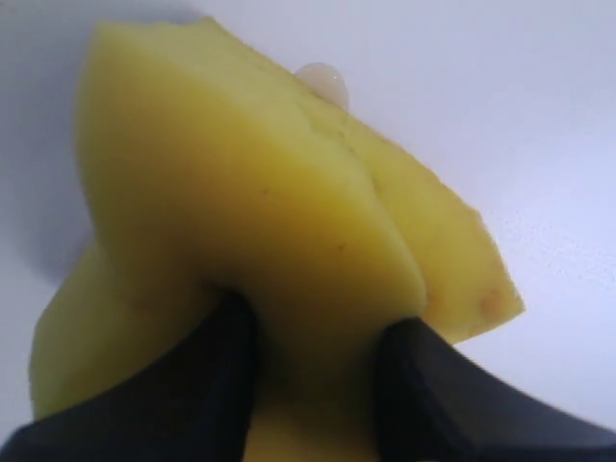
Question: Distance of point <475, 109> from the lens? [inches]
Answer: 5.9 inches

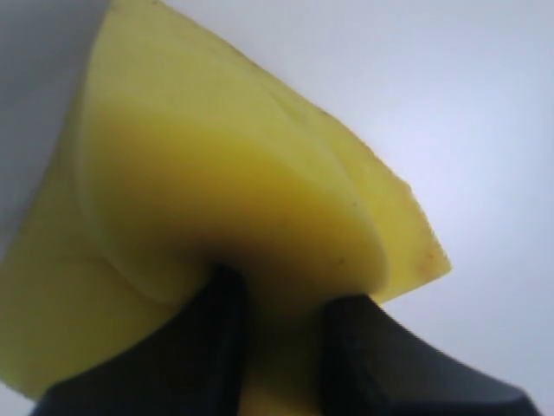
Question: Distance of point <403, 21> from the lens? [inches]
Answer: 5.1 inches

